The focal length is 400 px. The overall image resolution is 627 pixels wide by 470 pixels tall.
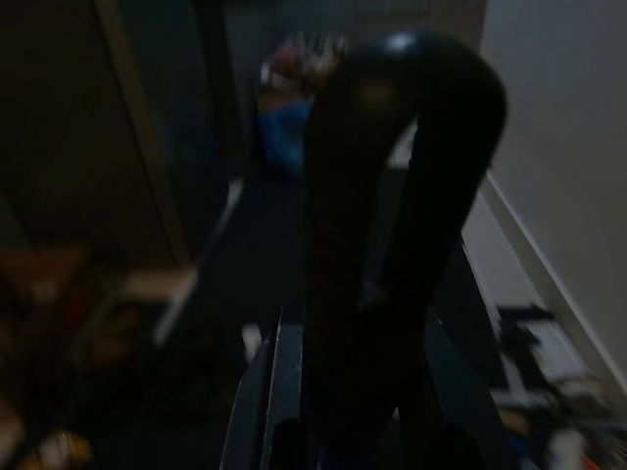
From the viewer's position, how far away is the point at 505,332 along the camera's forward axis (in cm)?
103.1

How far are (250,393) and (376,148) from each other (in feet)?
0.16

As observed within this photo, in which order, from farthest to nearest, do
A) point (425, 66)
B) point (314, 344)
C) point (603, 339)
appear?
1. point (603, 339)
2. point (314, 344)
3. point (425, 66)

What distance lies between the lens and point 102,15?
3.070 ft

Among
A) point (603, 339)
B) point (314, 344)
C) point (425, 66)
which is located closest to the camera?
point (425, 66)

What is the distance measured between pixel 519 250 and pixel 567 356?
17.53 inches

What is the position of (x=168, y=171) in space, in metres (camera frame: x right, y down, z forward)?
(-0.433, -0.173, 1.176)

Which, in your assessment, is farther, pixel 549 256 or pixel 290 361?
pixel 549 256

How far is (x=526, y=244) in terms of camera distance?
1297mm

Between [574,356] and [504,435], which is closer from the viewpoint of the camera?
[504,435]

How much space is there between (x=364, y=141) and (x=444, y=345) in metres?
0.05

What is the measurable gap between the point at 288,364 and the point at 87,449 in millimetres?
1035

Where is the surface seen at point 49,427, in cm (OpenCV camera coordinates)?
(-61.1, 45.4, 91.6)

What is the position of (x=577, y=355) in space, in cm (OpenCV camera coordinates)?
(64.6, 30.8, 97.6)

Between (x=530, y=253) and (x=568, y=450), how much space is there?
25.45 inches

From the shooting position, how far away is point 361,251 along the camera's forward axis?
0.07 meters

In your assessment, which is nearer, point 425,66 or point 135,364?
point 425,66

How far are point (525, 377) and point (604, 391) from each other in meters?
0.15

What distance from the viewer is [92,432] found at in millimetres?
901

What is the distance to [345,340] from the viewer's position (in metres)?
0.07

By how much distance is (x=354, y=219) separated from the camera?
0.07 meters

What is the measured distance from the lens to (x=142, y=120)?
1.07 meters

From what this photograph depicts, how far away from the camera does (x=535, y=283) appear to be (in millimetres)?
1221
